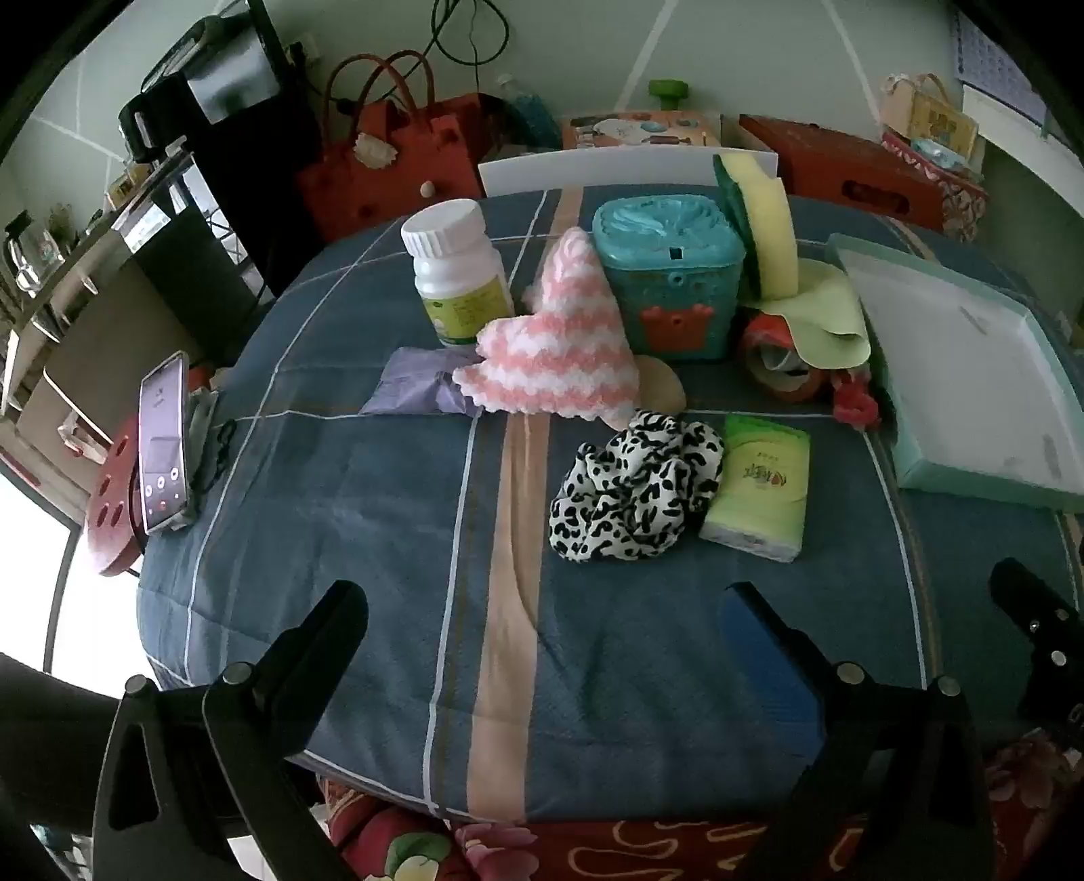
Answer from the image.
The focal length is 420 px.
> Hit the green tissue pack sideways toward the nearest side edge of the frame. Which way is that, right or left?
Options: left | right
right
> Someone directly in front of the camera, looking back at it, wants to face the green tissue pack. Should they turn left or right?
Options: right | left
left
